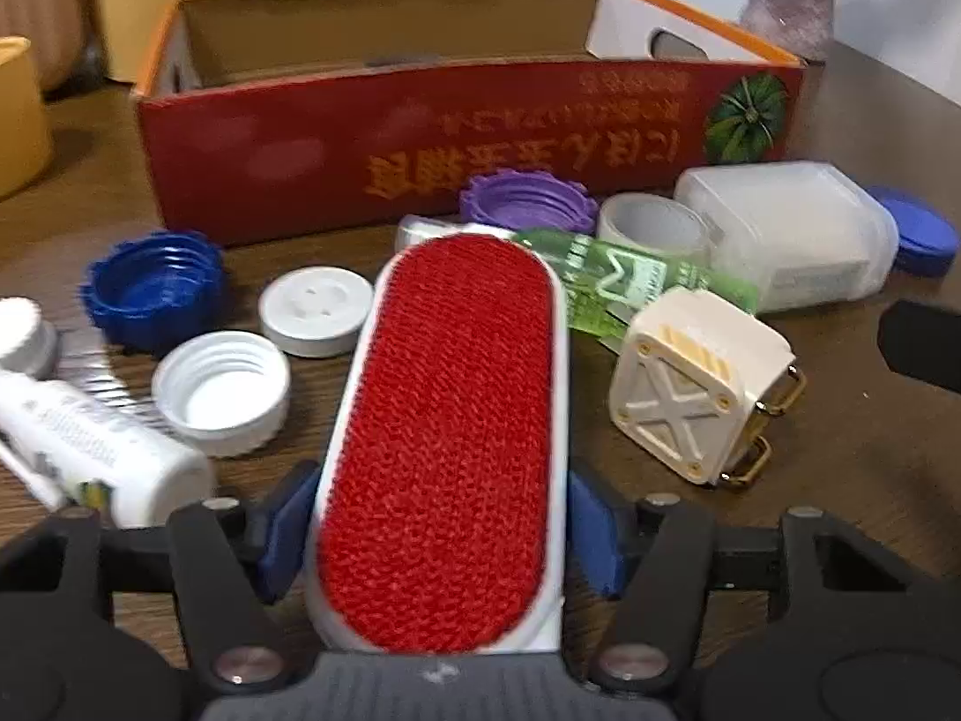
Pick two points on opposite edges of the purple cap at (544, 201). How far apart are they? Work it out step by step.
Actual span: about 5.6 cm
Edge pixels: (459, 196), (596, 205)
Apparent span = sqrt((596 - 459)^2 + (205 - 196)^2) = 137 px
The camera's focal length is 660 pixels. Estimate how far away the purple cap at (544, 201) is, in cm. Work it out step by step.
Depth = focal length * actual span / apparent span = 660 * 5.6 / 137 = 27.0 cm
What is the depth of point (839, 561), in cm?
8.2
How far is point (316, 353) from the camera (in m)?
0.22
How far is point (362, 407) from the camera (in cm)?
14.4
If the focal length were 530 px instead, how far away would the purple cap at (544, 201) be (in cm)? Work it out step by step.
Depth = focal length * actual span / apparent span = 530 * 5.6 / 137 = 21.7 cm
